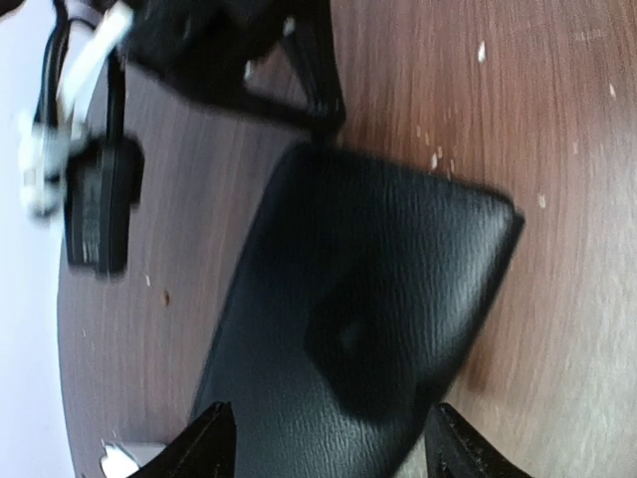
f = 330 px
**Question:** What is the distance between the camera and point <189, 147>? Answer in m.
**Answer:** approx. 0.230 m

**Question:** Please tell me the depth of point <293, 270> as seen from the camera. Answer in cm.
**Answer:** approx. 13.6 cm

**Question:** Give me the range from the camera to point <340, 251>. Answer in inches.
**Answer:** approx. 5.0 in

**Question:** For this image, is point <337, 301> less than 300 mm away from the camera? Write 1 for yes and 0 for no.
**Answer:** 1

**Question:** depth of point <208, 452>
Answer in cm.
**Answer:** approx. 7.5 cm

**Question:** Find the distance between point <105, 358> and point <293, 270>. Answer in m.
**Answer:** approx. 0.289 m

